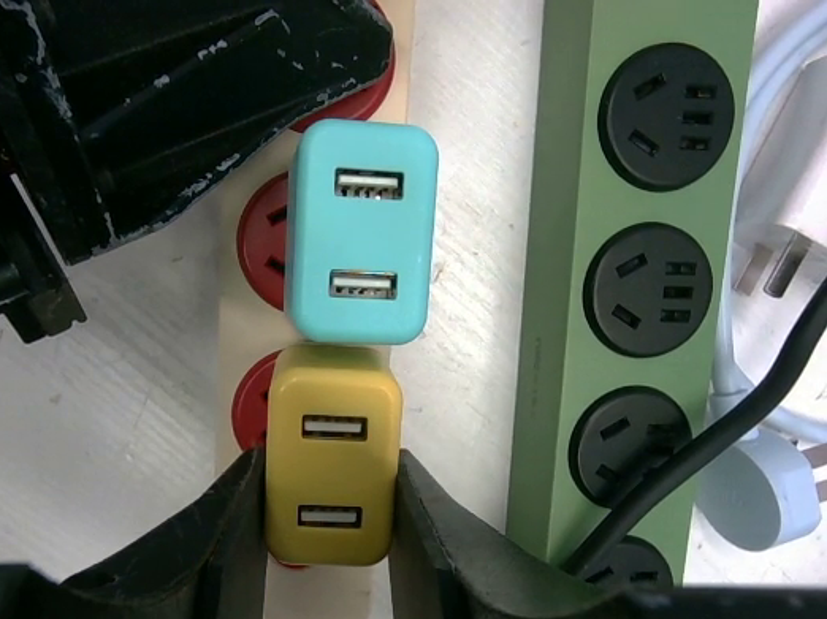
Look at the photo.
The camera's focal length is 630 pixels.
Question: which object is farther from the fingertips, the yellow plug at column 333, row 394 or the green socket strip? just the name please. Return JSON.
Answer: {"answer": "green socket strip"}

Question: So in this shot, is the teal plug at column 365, row 174 right or left of the green socket strip? Return JSON.
Answer: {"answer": "left"}

Question: In this photo, would you say the yellow plug at column 333, row 394 is down or up from the teal plug at column 365, row 174? Return JSON.
Answer: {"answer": "down"}

